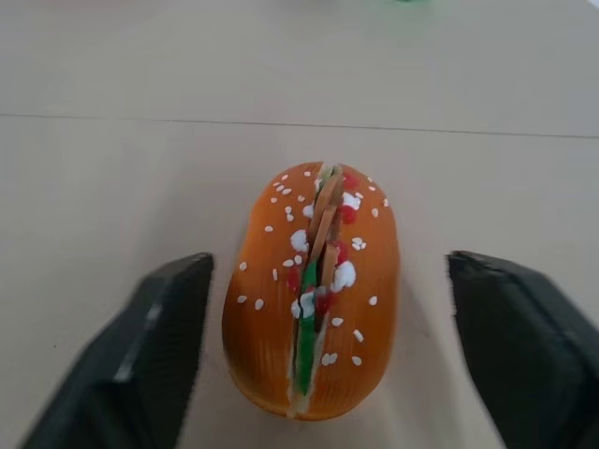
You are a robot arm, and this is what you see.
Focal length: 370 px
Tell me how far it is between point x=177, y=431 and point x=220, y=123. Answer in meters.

0.143 meters.

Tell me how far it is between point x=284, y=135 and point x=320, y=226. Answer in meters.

0.097 meters.

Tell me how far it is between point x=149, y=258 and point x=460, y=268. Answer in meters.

0.101 meters.

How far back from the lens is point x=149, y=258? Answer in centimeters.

13.1 centimeters.

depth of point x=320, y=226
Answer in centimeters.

9.8 centimeters.

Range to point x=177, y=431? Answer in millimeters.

77 millimeters.

